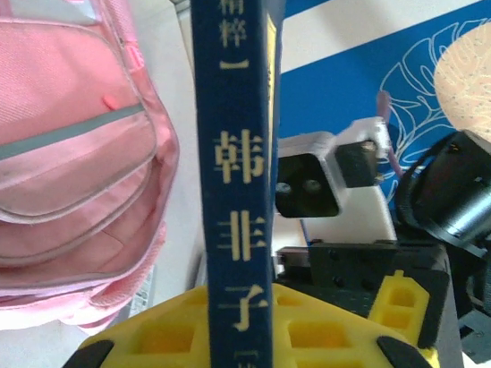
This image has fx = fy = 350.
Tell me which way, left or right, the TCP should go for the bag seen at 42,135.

left

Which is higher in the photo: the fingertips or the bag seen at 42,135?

the bag seen at 42,135

